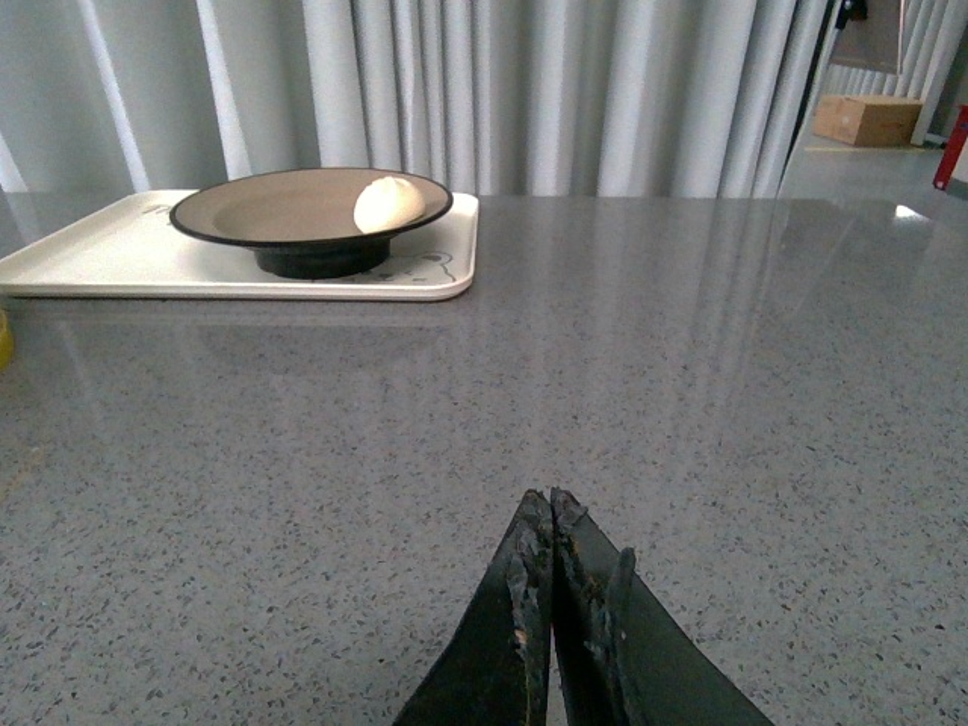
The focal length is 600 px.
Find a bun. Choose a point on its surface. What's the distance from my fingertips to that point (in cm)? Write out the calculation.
Where the fingertips would meet: at (531, 505), depth ≈ 10.0 cm
Bun: at (389, 204), depth ≈ 46.5 cm
Forward = object depth - fingertip depth = 46.5 - 10.0 = 36.5 cm
Right of the fingertips ≈ -8.1 cm
Down from the fingertips ≈ -15.1 cm
Total distance = √(forward² + right² + down²) = √(36.5² + (-8.1)² + (-15.1)²) = 40.3 cm
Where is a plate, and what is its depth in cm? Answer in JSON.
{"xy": [273, 207], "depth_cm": 56.1}
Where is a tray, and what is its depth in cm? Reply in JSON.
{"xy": [108, 256], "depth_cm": 52.2}
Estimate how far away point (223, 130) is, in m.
0.678
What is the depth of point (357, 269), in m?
0.488
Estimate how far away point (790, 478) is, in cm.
27.9
